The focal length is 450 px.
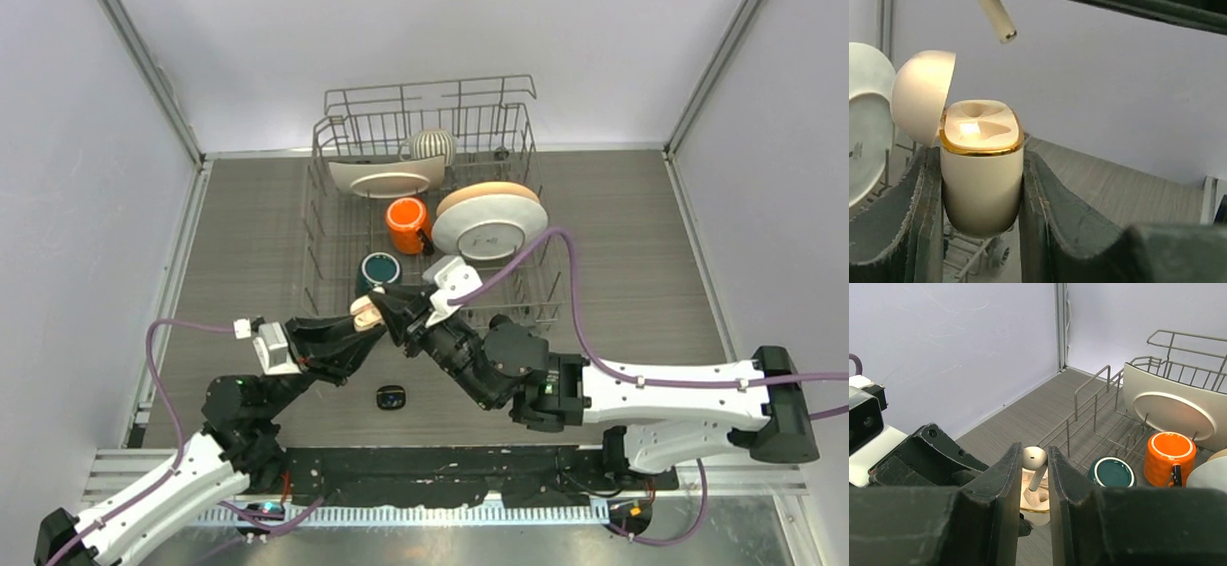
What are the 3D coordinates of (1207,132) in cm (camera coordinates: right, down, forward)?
(28.5, -1.7, 79.0)

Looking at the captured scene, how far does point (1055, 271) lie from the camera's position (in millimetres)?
64

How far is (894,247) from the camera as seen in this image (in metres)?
0.070

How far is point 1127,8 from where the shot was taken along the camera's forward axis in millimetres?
128

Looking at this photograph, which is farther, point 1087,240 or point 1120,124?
point 1120,124

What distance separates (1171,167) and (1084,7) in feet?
1.072

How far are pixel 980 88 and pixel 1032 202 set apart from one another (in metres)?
0.842

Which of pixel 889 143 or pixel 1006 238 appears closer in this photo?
pixel 889 143

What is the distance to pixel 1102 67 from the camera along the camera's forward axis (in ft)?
2.676

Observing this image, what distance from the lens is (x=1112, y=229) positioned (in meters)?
0.086

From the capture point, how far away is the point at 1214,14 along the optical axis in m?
0.130

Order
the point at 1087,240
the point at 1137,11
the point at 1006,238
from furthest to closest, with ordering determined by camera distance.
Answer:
1. the point at 1006,238
2. the point at 1137,11
3. the point at 1087,240

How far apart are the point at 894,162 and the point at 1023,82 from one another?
0.310 metres

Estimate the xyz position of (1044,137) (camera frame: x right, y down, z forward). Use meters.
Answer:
(0.011, -0.008, 0.904)

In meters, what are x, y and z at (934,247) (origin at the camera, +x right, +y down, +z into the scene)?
(-0.024, 0.024, 0.102)

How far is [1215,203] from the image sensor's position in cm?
73.9

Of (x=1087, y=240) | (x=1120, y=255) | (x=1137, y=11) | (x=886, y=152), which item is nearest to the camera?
(x=1120, y=255)

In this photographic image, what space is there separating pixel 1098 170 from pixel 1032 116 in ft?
0.598

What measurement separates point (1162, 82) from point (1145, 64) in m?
0.043

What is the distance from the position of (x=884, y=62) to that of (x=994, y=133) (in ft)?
1.258

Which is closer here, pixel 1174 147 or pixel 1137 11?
pixel 1137 11

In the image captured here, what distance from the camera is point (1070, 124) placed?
87.4 cm

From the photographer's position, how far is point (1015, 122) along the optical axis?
0.401 feet
